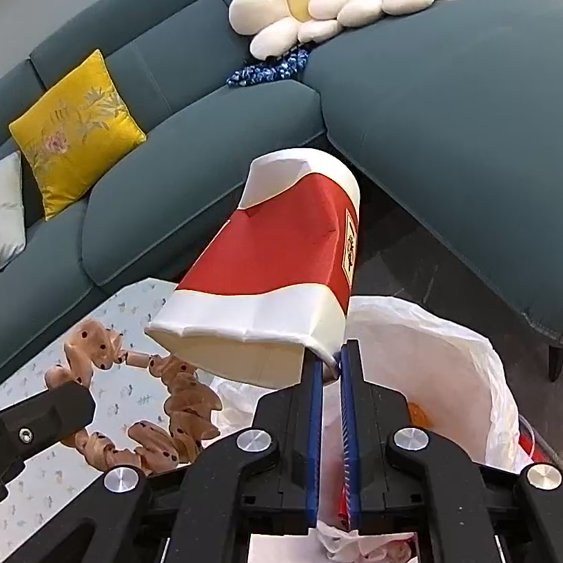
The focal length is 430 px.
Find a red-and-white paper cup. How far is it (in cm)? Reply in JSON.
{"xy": [267, 290], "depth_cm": 13.0}
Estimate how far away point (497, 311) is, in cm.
82.8
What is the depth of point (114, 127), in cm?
112.4
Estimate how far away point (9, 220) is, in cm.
106.2
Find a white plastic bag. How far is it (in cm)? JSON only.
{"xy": [442, 365], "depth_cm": 35.5}
